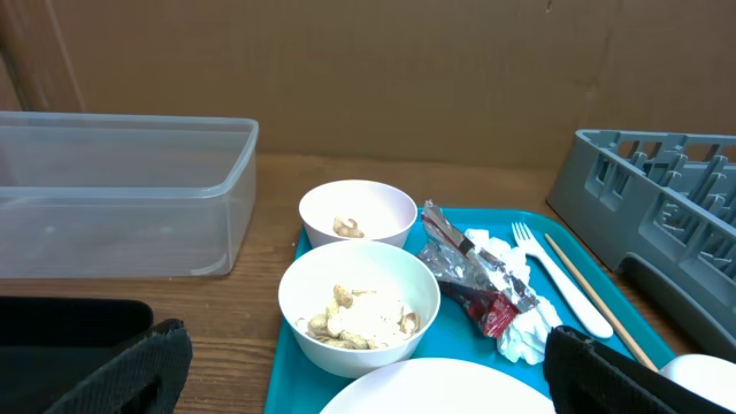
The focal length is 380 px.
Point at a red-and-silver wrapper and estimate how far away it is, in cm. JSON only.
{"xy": [495, 297], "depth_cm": 28.0}
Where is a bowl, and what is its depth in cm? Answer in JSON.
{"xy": [363, 265], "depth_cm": 32.8}
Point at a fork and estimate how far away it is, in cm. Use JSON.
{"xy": [587, 312], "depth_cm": 32.6}
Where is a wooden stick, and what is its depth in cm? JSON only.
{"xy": [629, 343], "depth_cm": 29.9}
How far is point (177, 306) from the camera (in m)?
0.315
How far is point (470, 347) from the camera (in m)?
0.292
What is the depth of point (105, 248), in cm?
31.8
